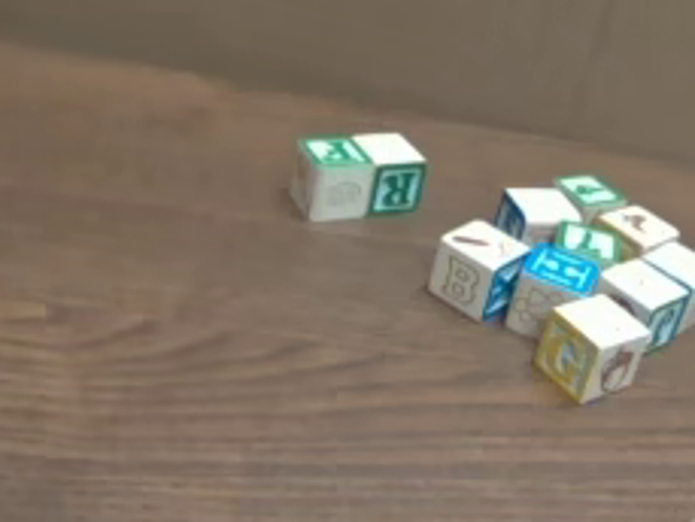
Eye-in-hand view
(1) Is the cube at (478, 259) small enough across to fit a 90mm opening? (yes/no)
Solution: yes
